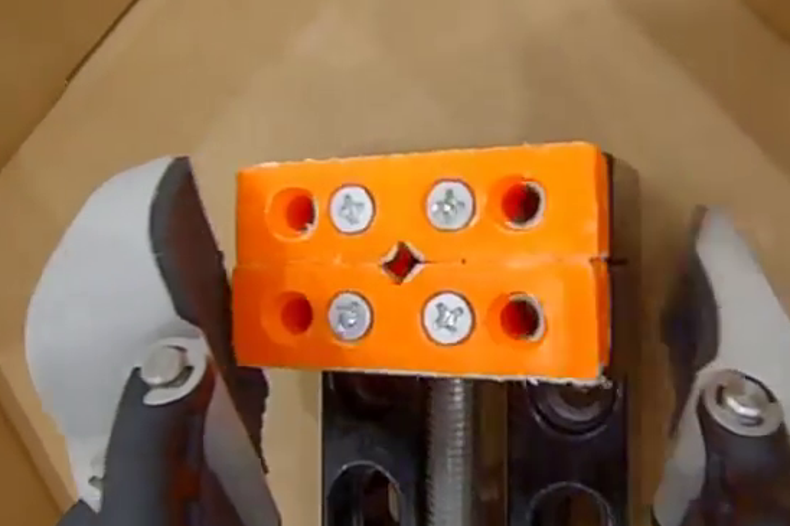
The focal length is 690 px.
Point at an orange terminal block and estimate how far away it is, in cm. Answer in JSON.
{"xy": [457, 265], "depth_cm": 9.6}
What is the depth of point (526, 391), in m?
0.119
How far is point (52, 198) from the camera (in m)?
0.179
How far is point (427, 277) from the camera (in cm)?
9.7
